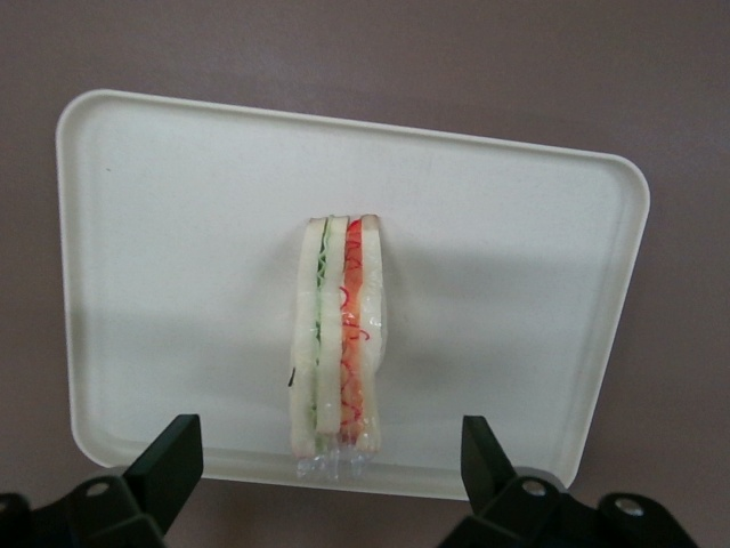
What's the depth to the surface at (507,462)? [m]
0.117 m.
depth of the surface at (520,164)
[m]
The depth is 0.289 m.
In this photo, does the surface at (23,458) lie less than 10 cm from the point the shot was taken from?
nope
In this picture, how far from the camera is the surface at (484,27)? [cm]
Approximately 27.0 cm.
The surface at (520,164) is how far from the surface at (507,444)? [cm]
I'd say 21.0 cm.
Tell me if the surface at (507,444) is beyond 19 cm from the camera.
yep
